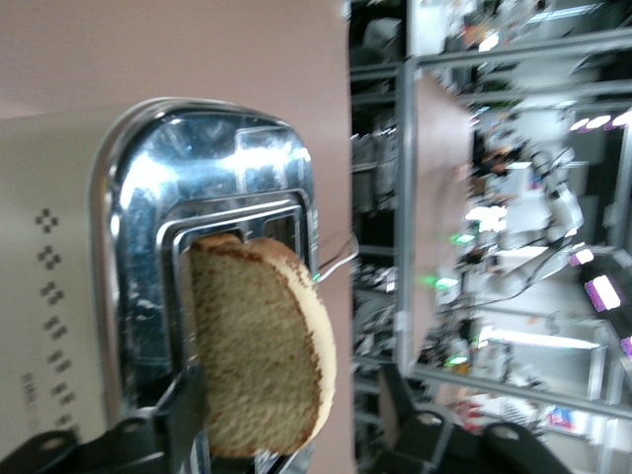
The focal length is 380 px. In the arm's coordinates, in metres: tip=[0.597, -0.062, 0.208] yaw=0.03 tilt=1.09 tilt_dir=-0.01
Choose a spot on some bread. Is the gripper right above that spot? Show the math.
Bread: pixel (267, 350)
Where the gripper would land: (293, 377)
Error right in the image ≈ -0.005 m
Error up in the image ≈ 0.013 m
Image right, in the arm's axes = (cos(yaw), sin(yaw)) = (cos(0.03), sin(0.03)) = (1.000, 0.030)
Image up, in the arm's axes = (-sin(yaw), cos(yaw)) = (-0.030, 1.000)
Move = error right × image right + error up × image up = -0.005 × (1.000, 0.030) + 0.013 × (-0.030, 1.000) = (-0.005, 0.013) m
Goal = tip + move = (0.597, -0.062) + (-0.005, 0.013) = (0.592, -0.049) m
Distance to move = √((-0.005)² + 0.013²) = 0.014 m
Lined up (within 0.02 m)? 0.014 < 0.02, so yes
